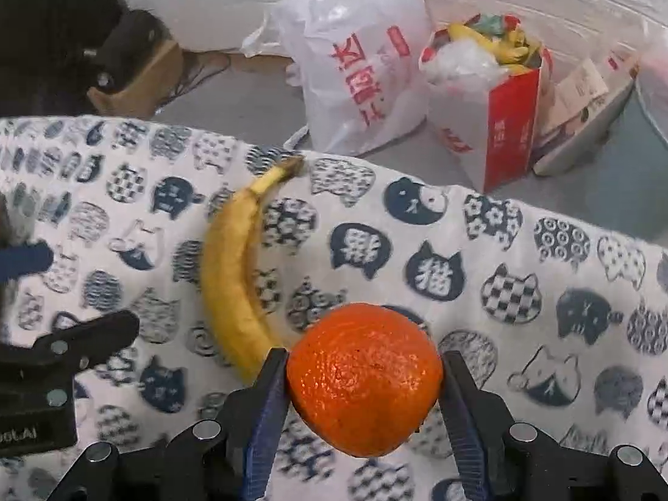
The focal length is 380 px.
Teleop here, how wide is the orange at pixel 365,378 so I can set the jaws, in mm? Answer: 42mm
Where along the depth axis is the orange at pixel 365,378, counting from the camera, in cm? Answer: 9.4cm
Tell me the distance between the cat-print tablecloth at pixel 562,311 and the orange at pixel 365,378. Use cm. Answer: 16.8cm
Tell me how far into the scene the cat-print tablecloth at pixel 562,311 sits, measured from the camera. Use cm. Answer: 20.9cm
